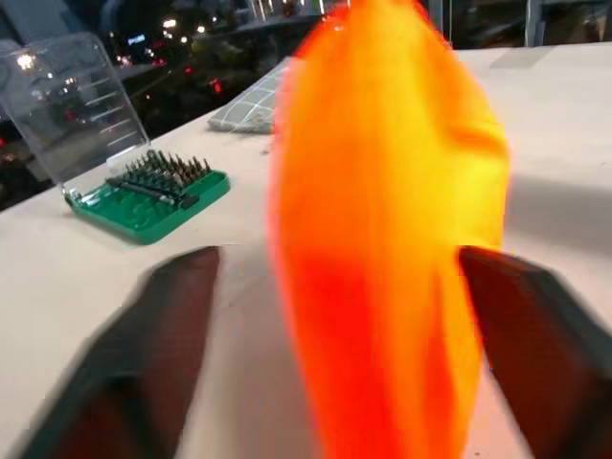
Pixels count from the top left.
The nearer to the camera, of pixel (469,167) and pixel (565,51), is pixel (469,167).
Measured from the camera, pixel (146,198) is 38.0 cm away.
Comparing how far pixel (106,130) and pixel (407,156) are from the camera, the nearer is pixel (407,156).
The distance from the camera to pixel (96,355) comes out to 6.2 cm.
The z-distance from the camera to pixel (247,124) is 52.5 cm.
